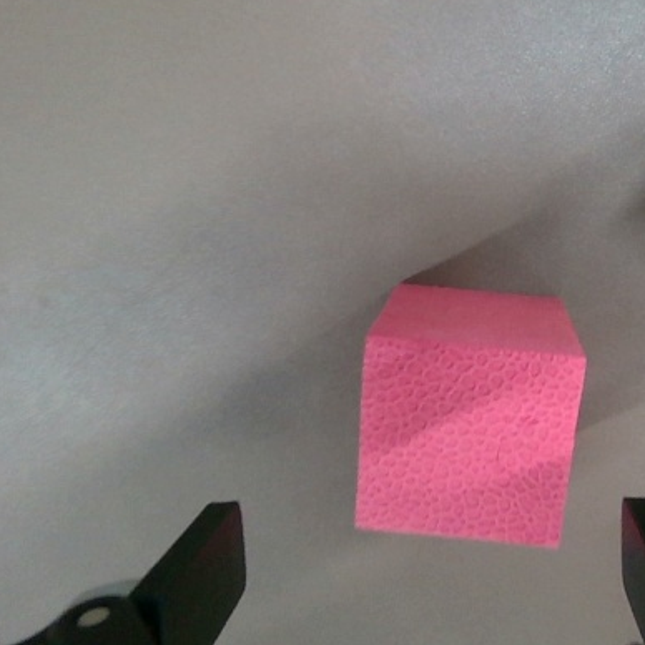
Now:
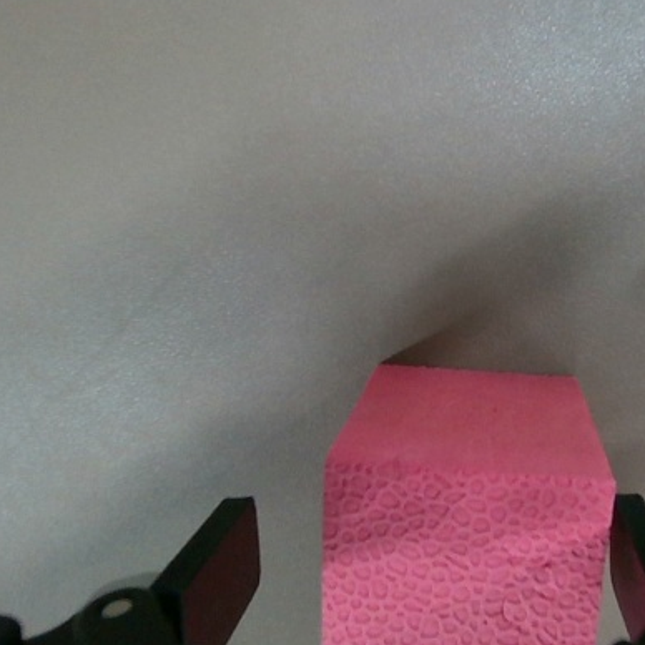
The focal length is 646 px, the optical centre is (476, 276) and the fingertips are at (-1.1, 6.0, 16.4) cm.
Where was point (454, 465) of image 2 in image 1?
[464, 343]
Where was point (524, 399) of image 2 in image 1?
[518, 309]
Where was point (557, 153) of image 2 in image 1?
[550, 113]
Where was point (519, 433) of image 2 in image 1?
[514, 328]
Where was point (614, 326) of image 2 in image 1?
[592, 257]
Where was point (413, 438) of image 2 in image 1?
[431, 326]
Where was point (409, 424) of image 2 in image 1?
[428, 319]
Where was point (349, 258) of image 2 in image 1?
[378, 195]
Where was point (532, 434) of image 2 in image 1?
[524, 329]
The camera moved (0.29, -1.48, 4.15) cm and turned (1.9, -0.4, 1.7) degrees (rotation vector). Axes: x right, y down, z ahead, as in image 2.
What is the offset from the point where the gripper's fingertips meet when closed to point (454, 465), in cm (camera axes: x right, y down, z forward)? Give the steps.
Same point in image 1: (464, 343)
Lens distortion: small
Without the rotation = (464, 343) rotated by (-1.9, 0.4, -1.7) degrees = (471, 365)
Shift in y = 365 - 465 = -100 px
Pixels from centre = 365 - 276 = 89 px
Depth = (focal length · move down - pixels from centre · move ahead) / shift = (646 · (-1.48) - 89 · 4.15) / (-100) = (-956.08 - 369.35) / (-100) = -1325.43 / (-100) = 13.3 cm
Right of the camera = (x - centre x) · depth / focal length = (454 - 476) · 13.3 / 646 = -0.5 cm
Down from the camera = (y - centre y) · depth / focal length = (465 - 276) · 13.3 / 646 = 3.9 cm
From the fingertips = (right, down, depth) - fingertips = (-0.5, 3.9, 13.3) - (-1.1, 6.0, 16.4) = (0.6, -2.1, -3.1) cm
Between the fingers? no
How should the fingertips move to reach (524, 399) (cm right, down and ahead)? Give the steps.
Same point in image 1: (518, 309)
Lens distortion: small
Without the rotation = (518, 309) rotated by (-1.9, 0.4, -1.7) degrees = (524, 329)
Shift in y = 329 - 399 = -70 px
Pixels from centre = 329 - 276 = 53 px
Depth = (focal length · move down - pixels from centre · move ahead) / shift = (646 · (-1.48) - 53 · 4.15) / (-70) = (-956.08 - 219.95) / (-70) = -1176.03 / (-70) = 16.8 cm
Right of the camera = (x - centre x) · depth / focal length = (524 - 476) · 16.8 / 646 = 1.2 cm
Down from the camera = (y - centre y) · depth / focal length = (399 - 276) · 16.8 / 646 = 3.2 cm
From the fingertips = (right, down, depth) - fingertips = (1.2, 3.2, 16.8) - (-1.1, 6.0, 16.4) = (2.3, -2.8, 0.4) cm
Between the fingers? no
